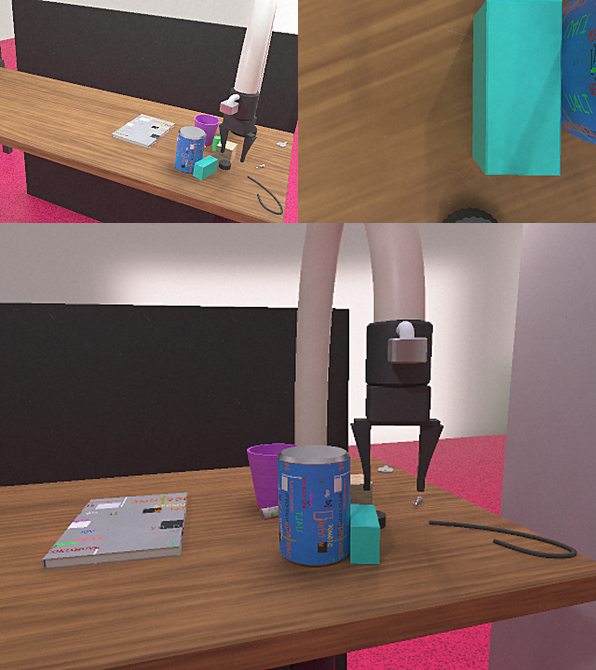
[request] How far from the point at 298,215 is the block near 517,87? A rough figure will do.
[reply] Around 12 cm
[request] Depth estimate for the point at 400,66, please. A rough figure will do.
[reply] Around 19 cm
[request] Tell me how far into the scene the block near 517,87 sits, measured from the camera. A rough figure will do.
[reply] Around 16 cm
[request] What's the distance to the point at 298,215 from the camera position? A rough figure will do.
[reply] Around 19 cm
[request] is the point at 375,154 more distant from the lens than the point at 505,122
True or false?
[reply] True
